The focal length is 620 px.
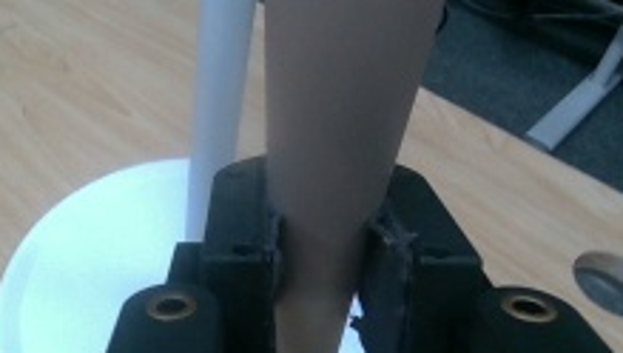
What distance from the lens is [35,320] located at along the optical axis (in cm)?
29.7

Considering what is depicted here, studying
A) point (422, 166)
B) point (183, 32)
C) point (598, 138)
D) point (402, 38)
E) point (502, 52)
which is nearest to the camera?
point (402, 38)

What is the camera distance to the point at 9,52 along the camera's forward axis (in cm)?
46.7

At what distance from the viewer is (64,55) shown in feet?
1.561

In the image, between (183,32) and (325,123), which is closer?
(325,123)

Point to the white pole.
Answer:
[231,15]

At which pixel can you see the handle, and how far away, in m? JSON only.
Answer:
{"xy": [354, 29], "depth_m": 0.064}

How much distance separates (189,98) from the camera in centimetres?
46.2

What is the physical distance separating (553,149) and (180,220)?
1233mm

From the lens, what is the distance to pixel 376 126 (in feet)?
0.245

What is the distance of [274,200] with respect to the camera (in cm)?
8.7

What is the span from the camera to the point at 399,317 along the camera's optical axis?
79mm

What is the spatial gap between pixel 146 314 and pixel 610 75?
1.717 m

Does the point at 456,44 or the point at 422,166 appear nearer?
the point at 422,166

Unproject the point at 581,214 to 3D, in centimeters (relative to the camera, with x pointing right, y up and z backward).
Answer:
(17.9, -2.6, -43.0)

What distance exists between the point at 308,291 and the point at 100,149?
34.7cm

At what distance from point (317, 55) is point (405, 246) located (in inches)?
1.09

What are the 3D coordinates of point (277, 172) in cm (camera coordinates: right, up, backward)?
(-0.5, 0.1, -8.3)

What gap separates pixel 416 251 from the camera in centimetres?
7.8
